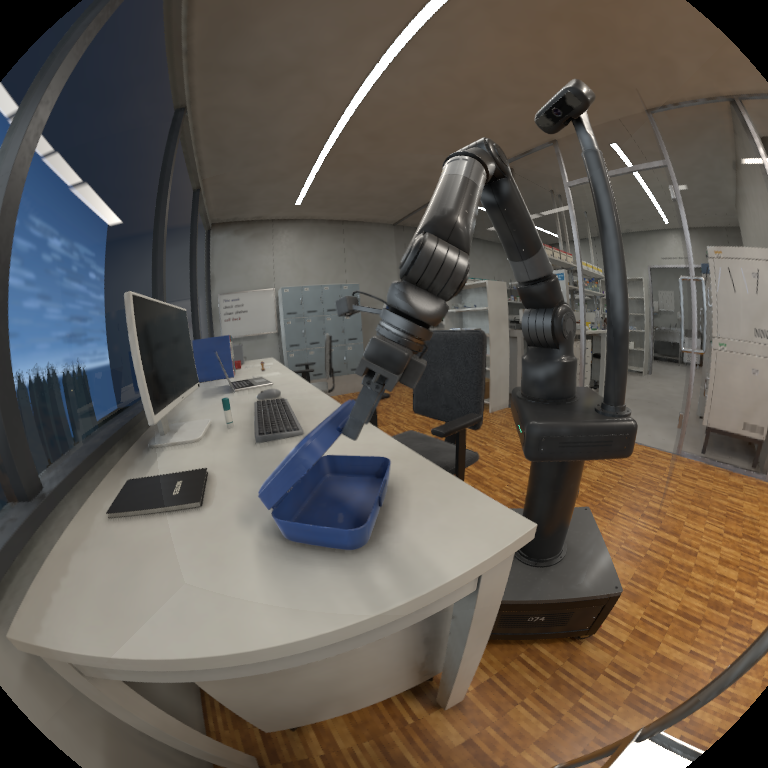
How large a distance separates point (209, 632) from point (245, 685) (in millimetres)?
294

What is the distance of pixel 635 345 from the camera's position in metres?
4.431

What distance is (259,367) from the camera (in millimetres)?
2502

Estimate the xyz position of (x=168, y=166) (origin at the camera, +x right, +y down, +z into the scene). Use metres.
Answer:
(-1.379, -1.391, 1.150)

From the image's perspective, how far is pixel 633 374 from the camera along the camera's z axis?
4.363 meters

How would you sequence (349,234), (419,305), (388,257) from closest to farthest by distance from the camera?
(419,305), (349,234), (388,257)

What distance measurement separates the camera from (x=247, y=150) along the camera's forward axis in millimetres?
2002

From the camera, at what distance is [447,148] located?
2.348 meters

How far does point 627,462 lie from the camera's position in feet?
5.281

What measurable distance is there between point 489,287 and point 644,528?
2.606 meters

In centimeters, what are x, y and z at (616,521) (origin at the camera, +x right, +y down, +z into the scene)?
(123.2, 72.8, 109.5)

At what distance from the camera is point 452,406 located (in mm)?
1302

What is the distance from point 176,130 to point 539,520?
2.813 metres

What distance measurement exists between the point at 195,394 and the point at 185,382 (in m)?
0.738

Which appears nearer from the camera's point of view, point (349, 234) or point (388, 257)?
point (349, 234)

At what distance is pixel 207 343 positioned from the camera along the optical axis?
1858 millimetres

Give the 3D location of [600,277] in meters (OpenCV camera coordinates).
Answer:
(3.502, -1.723, 3.645)

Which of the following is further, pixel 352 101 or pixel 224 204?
pixel 224 204

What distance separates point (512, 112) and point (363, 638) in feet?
10.411

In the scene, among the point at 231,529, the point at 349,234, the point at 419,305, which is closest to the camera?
the point at 419,305

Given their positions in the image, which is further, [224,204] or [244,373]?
[224,204]

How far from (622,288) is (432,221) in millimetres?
430

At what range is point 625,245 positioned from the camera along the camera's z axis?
412.4 cm
